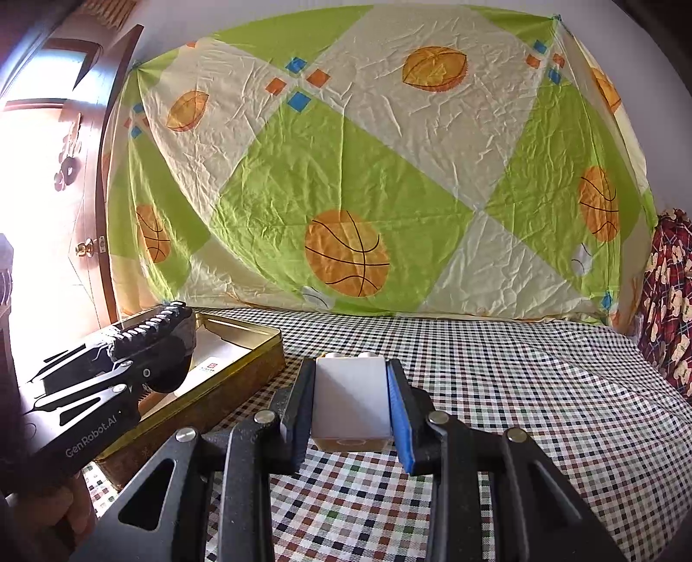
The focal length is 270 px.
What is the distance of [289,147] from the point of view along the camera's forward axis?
43.5 cm

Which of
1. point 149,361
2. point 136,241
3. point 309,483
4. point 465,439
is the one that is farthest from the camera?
point 136,241

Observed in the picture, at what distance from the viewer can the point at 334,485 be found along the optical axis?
0.170 metres

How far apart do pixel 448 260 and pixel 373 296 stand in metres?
0.153

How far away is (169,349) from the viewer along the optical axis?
13.8 centimetres

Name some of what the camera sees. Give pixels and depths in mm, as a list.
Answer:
- white toy brick (350, 398): 103 mm

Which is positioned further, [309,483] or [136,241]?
[136,241]

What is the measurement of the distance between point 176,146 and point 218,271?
337 mm

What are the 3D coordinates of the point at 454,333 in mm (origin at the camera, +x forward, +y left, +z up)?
(435, -184, -62)

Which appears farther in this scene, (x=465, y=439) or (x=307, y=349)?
(x=307, y=349)

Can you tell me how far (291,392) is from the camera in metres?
0.092

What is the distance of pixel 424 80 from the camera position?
35.9 centimetres

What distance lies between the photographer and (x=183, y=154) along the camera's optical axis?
0.466 meters

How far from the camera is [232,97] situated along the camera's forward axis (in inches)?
16.41

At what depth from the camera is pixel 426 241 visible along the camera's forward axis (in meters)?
0.444

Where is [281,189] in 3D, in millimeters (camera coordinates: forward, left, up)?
(460, 126, 203)

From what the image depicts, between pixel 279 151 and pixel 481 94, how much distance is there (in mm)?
408

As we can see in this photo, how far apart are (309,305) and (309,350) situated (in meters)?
0.160
